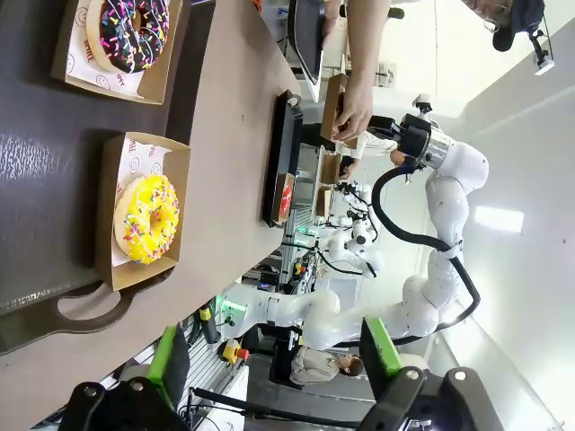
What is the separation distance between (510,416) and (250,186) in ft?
8.897

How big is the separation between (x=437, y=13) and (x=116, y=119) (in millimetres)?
4632

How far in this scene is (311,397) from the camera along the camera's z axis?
375.4 cm

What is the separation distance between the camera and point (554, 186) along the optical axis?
198.1cm

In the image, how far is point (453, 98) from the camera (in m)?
3.803

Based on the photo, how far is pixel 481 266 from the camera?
10.279ft

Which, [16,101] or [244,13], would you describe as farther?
[244,13]

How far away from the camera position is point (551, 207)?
201.4 centimetres

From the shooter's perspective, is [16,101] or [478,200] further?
[478,200]

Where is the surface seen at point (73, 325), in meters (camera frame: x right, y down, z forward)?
(-0.177, 0.088, 0.228)

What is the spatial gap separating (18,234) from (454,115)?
4.761 meters

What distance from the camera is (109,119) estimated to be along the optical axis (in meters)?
0.276

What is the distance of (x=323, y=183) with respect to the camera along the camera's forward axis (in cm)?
260.2

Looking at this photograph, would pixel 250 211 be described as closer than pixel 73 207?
No

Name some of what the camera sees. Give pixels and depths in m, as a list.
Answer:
- purple donut [133,30]: 0.217 m
- yellow donut [145,220]: 0.308 m

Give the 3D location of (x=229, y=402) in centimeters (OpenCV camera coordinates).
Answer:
(-12.9, 44.6, 71.4)

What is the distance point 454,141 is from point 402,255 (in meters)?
3.779

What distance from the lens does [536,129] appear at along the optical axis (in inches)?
90.10
